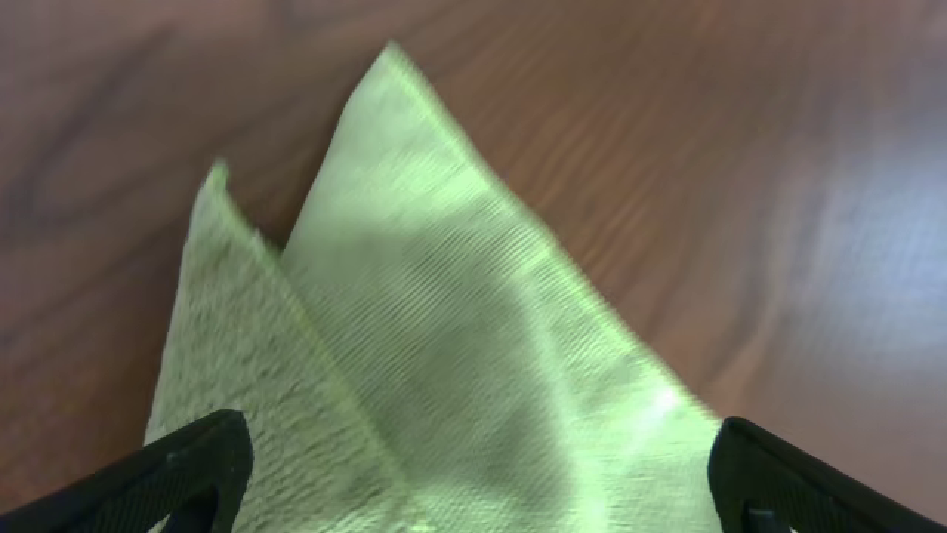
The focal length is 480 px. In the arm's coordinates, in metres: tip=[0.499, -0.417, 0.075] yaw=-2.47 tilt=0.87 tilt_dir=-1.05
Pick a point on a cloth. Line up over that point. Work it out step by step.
Cloth: pixel (459, 400)
Spot straight below the gripper: (438, 448)
Gap right in the image ≈ 0.006 m
Gap up in the image ≈ 0.016 m
Image right, in the arm's axes = (cos(yaw), sin(yaw)) = (cos(-2.47), sin(-2.47)) = (-0.783, -0.622)
Image up, in the arm's axes = (-sin(yaw), cos(yaw)) = (0.622, -0.783)
Move = gap right × image right + gap up × image up = 0.006 × (-0.783, -0.622) + 0.016 × (0.622, -0.783) = (0.005, -0.016) m
Goal = tip + move = (0.499, -0.417) + (0.005, -0.016) = (0.504, -0.433) m
Length of the move = √(0.005² + (-0.016)²) = 0.017 m
Already lined up (within 0.02 m)? 0.017 < 0.02, so yes
